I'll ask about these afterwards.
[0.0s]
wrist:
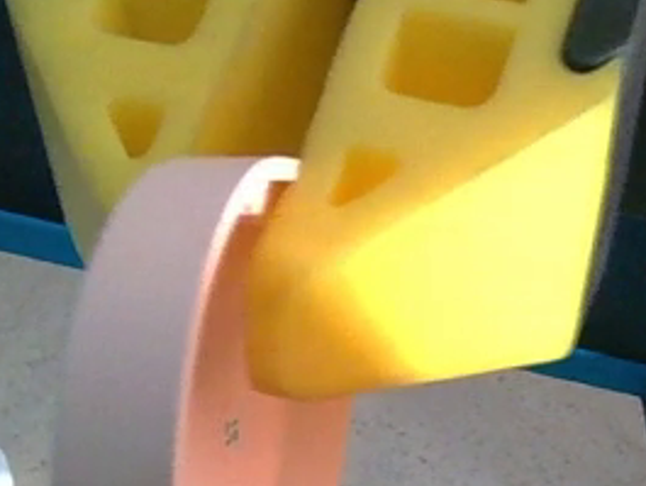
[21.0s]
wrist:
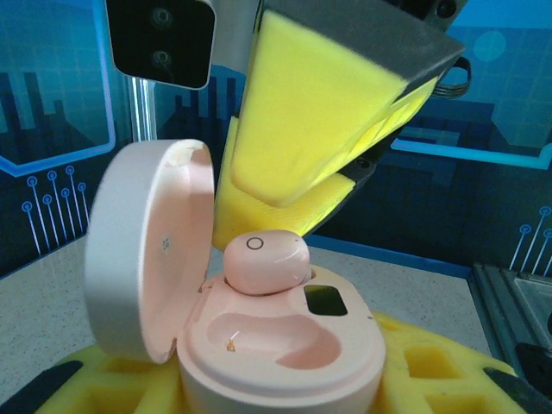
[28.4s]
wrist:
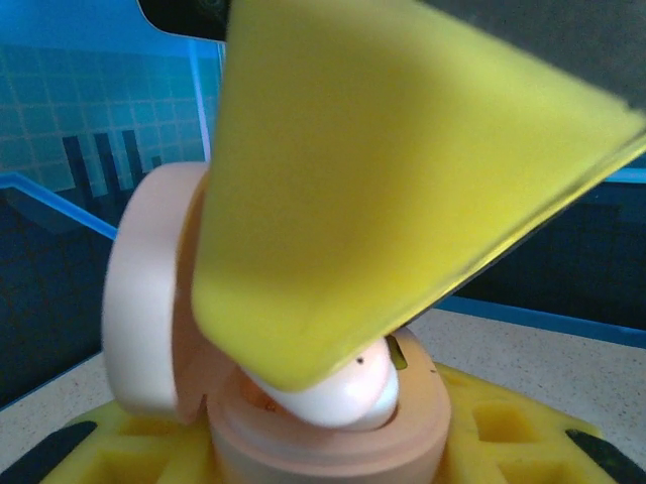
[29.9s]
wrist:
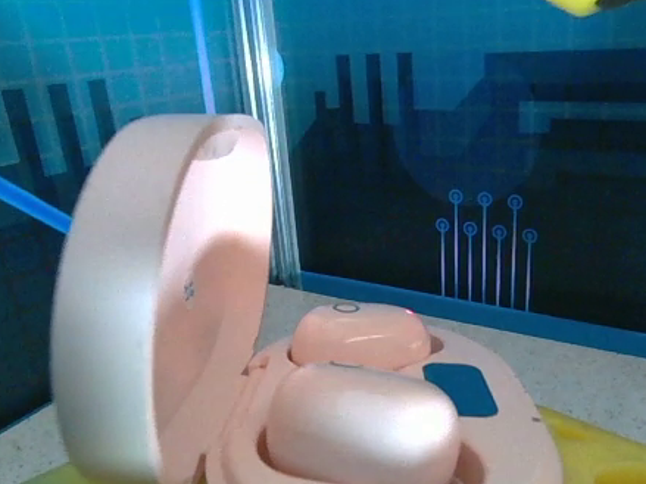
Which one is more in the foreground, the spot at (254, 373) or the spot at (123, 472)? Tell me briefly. Going with the spot at (123, 472).
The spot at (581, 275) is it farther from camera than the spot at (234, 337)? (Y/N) Y
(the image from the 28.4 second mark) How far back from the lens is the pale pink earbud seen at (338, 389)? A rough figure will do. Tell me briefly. Depth: 4 centimeters.
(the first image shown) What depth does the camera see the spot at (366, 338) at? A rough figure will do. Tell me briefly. The camera is 8 centimeters from the spot at (366, 338).
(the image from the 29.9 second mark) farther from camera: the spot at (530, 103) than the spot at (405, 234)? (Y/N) N
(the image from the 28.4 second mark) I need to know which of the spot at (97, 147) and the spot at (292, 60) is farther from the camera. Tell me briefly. The spot at (97, 147) lies farther out.
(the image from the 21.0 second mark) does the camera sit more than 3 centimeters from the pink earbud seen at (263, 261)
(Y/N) Y
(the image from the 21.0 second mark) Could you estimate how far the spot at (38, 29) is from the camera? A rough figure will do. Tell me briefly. About 52 centimeters from the camera.
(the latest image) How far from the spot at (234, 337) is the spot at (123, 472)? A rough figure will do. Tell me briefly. Roughly 3 centimeters.
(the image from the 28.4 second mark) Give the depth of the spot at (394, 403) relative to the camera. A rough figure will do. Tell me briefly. The spot at (394, 403) sits about 6 centimeters away.
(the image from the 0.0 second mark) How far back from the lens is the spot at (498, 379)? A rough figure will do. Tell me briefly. About 66 centimeters from the camera.
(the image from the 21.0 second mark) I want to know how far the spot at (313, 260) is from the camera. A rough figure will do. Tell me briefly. Close to 62 centimeters.
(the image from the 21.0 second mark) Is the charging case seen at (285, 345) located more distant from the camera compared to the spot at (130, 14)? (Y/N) N
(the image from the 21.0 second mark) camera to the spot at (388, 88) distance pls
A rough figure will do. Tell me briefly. 7 centimeters, roughly.
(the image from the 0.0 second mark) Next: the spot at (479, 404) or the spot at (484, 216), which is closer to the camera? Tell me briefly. Going with the spot at (484, 216).
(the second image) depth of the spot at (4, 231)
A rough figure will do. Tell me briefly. 53 centimeters from the camera.
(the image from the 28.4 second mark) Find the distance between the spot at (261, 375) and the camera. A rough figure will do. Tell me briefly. Roughly 4 centimeters from the viewpoint.
